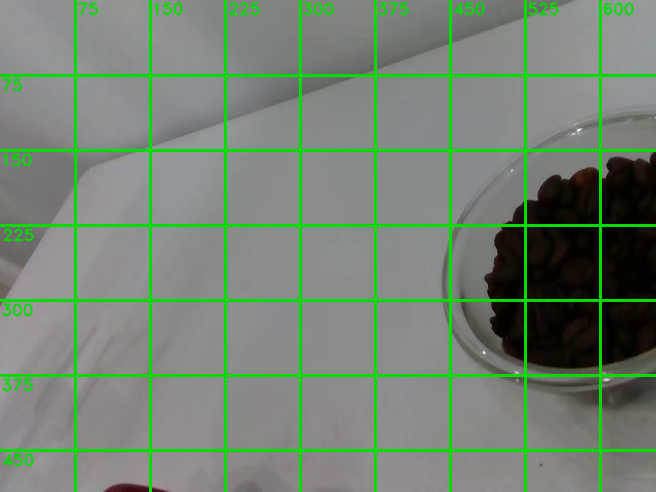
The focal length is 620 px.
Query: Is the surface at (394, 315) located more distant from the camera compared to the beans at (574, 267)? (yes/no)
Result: Yes
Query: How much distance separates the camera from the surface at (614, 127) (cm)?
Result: 18.7cm
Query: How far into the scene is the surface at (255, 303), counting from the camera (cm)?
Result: 39.6cm
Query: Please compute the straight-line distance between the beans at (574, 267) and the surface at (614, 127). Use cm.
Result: 4.3cm
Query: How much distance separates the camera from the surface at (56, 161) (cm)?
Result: 78.3cm
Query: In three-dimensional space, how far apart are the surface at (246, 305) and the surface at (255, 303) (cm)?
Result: 0.8cm
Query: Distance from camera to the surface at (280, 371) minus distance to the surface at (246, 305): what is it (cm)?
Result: -5.6cm
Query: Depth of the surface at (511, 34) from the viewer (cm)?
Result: 37.5cm
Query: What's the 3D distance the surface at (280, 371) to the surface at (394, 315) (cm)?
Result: 7.7cm
